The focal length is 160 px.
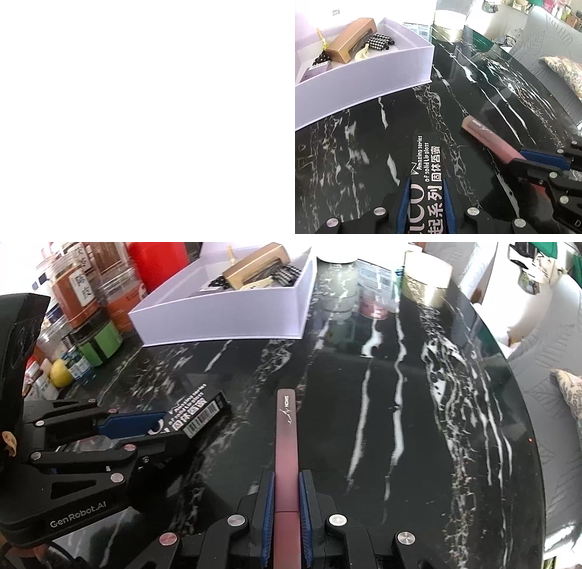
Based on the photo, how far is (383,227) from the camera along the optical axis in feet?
0.204

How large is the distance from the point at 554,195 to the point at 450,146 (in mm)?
110

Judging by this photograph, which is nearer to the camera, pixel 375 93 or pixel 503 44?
pixel 375 93

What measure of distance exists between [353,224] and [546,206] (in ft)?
0.621

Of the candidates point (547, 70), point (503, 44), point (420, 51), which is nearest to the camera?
point (420, 51)

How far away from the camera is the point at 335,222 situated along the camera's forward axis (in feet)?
0.171

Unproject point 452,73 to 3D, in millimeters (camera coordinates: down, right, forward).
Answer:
(-74, 25, 256)

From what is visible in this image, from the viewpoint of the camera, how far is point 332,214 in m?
0.092

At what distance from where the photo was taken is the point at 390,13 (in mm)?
352

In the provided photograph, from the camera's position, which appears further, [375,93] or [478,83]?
[478,83]

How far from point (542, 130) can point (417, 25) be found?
44.5 centimetres

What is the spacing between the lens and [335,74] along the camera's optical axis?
0.445 ft

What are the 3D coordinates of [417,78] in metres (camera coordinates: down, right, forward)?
(-0.053, -0.028, 0.210)

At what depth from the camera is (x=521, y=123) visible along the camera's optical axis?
0.204 meters

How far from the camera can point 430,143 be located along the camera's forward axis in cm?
12.7

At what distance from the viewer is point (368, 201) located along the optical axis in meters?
0.109

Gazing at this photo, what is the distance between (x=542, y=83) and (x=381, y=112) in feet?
1.182

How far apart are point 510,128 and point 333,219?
0.682 ft

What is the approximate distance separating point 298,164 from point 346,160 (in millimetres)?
64

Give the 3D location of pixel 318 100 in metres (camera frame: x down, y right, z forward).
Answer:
(-0.024, -0.135, 0.140)

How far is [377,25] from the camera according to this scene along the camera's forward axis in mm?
302

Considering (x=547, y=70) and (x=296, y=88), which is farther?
(x=547, y=70)

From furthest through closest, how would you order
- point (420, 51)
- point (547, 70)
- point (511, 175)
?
point (547, 70)
point (420, 51)
point (511, 175)
